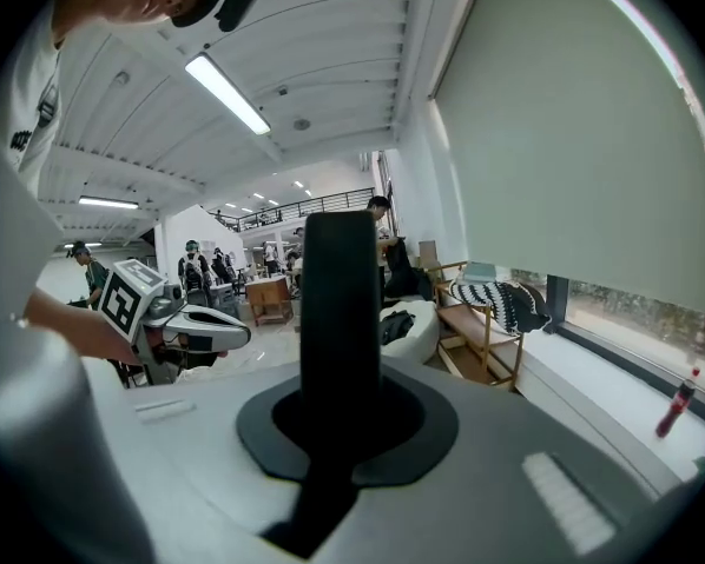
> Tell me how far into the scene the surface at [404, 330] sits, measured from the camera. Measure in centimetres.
~145.1 cm
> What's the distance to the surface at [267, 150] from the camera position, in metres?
~2.133 m
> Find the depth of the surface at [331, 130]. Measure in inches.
~84.8 in
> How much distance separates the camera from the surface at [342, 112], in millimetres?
~1793 mm
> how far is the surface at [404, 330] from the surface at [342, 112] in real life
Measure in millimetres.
~2764 mm
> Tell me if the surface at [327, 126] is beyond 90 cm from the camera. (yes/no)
Yes
